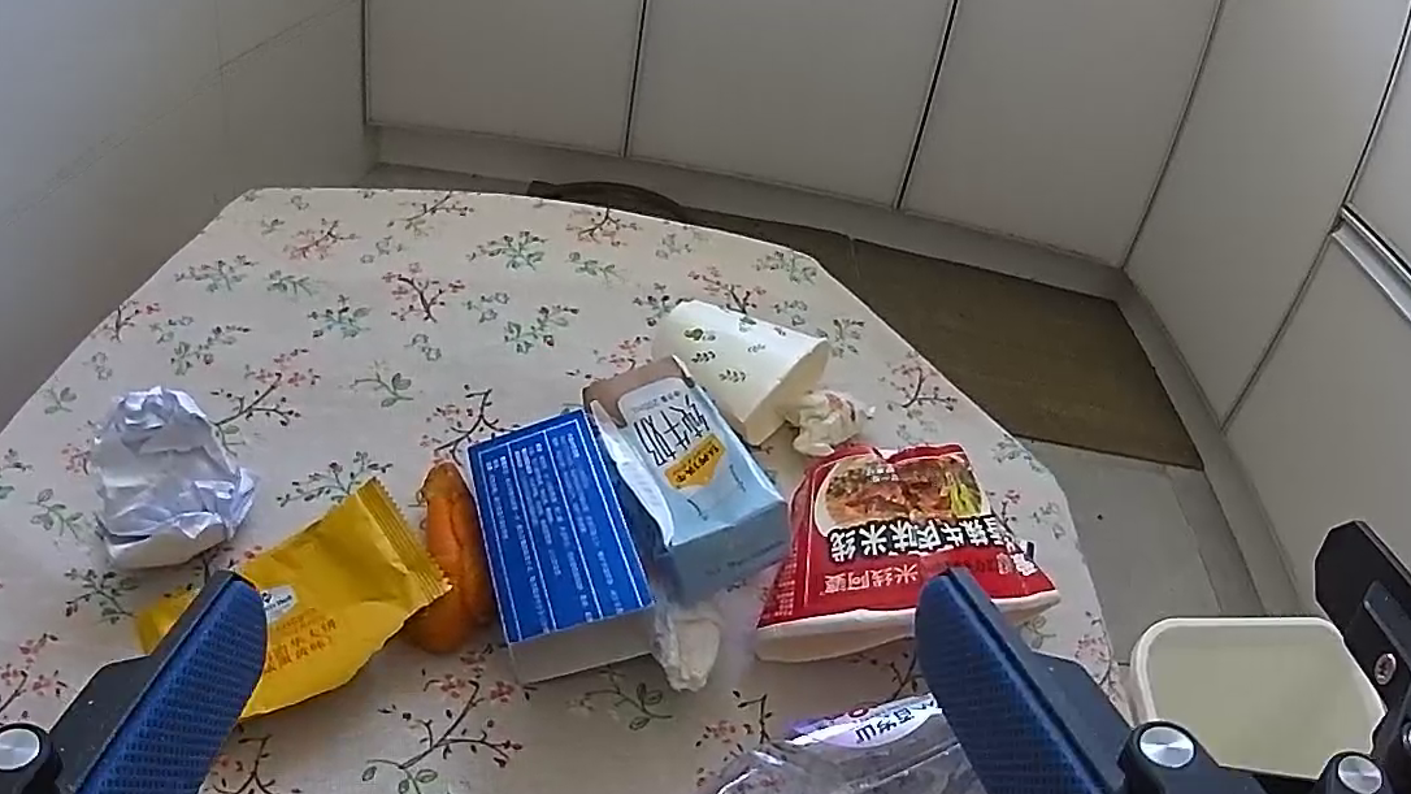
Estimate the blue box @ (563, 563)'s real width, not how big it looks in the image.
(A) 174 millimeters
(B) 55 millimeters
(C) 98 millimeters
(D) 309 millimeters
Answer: (B) 55 millimeters
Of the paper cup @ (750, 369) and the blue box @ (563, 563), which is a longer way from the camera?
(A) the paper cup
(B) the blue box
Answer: (A) the paper cup
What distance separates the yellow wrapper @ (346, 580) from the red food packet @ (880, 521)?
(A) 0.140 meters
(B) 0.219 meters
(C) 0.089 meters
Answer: (B) 0.219 meters
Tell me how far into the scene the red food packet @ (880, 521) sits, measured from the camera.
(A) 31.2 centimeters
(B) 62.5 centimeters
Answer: (A) 31.2 centimeters
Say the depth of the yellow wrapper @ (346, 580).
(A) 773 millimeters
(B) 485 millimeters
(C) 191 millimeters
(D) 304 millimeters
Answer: (D) 304 millimeters
